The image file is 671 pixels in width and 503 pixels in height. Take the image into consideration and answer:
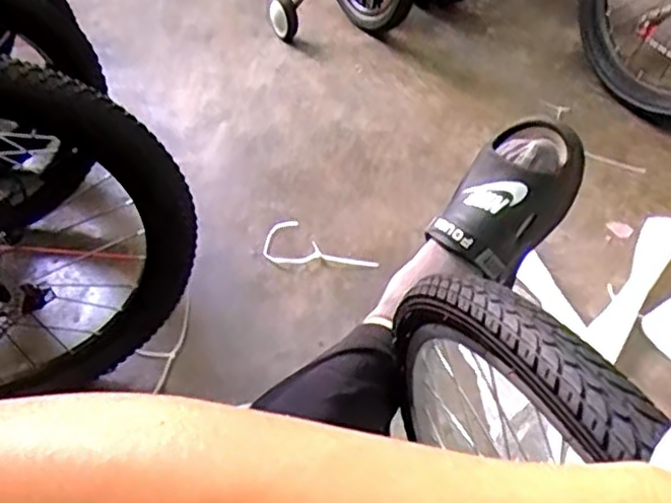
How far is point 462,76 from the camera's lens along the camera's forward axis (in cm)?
165.4

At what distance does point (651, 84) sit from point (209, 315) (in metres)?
1.05

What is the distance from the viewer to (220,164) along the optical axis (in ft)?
4.45

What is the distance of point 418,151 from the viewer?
4.713 ft

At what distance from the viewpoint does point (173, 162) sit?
0.76m

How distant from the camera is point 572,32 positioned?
1.74 m

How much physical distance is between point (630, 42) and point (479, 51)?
1.094 ft

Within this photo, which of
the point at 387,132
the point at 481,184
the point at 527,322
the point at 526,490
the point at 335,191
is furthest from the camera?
the point at 387,132

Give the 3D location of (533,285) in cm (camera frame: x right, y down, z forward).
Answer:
(31.1, 5.4, 112.0)

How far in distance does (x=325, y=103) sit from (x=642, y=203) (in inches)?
25.89

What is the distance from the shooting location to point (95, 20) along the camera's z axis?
170.5 centimetres

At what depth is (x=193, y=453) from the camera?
0.17m

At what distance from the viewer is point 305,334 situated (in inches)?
42.08

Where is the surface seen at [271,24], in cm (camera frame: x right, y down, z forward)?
(-15.7, -55.6, 172.1)

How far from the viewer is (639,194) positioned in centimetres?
132.7

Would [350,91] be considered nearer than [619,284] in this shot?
No

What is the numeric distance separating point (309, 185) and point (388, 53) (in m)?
0.61

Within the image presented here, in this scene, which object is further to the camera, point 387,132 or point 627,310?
point 387,132

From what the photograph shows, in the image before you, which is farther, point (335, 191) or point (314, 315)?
point (335, 191)

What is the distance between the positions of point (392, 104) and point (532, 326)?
123.0 centimetres

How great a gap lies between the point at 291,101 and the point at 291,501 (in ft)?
4.52

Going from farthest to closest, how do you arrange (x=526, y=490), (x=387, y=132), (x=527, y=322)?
(x=387, y=132), (x=527, y=322), (x=526, y=490)

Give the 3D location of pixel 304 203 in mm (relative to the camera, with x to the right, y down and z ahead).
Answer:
(-57, -87, 1267)
